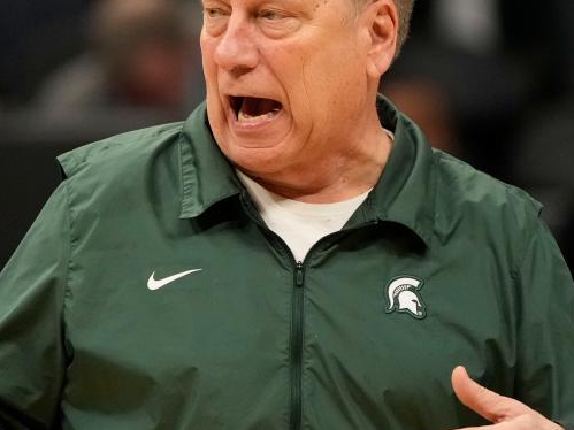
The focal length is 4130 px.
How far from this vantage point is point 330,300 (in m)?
4.83

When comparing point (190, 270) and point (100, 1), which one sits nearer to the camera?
point (190, 270)

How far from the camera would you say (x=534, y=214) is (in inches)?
201

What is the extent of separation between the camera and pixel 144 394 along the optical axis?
4766 millimetres

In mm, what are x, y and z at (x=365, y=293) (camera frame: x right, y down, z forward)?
(92, 92, 4842)

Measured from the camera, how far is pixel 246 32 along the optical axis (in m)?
4.82

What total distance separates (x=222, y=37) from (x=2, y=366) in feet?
1.53

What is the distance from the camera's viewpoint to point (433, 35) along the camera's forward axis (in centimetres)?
1571

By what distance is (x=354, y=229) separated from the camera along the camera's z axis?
4912 mm

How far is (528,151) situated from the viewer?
14.9 meters

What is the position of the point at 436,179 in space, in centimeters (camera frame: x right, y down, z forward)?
(18, -4, 510)

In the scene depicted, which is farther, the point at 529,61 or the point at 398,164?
the point at 529,61

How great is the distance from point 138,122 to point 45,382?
201 inches

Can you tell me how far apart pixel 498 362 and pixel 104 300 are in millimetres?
471

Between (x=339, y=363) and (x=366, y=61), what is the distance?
0.43m

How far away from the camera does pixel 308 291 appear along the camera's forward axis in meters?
4.83

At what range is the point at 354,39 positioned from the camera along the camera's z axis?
4.94 metres

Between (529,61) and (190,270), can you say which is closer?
(190,270)

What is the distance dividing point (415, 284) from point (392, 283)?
0.03m

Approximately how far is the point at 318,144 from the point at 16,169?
4.38m

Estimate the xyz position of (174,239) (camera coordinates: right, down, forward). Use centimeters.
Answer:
(-13, 3, 491)
